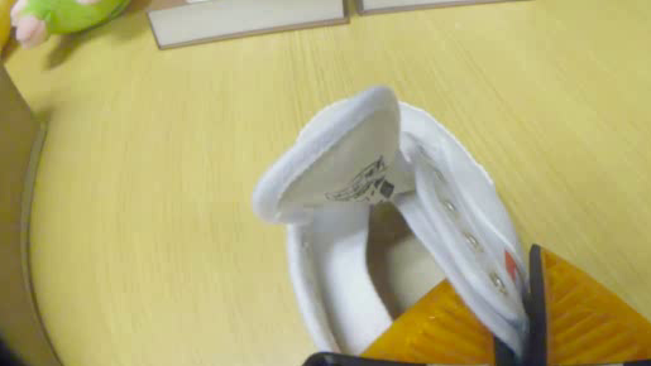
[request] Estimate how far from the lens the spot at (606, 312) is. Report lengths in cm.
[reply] Roughly 9.2 centimeters.
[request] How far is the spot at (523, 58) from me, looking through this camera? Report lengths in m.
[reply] It's roughly 0.268 meters from the lens.
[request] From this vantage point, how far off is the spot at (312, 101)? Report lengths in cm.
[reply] I'd estimate 27.2 centimeters.
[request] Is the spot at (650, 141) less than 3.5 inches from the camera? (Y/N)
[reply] N
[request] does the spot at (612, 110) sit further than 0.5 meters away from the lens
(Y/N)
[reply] N
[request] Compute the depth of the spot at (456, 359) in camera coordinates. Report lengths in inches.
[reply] About 3.6 inches.
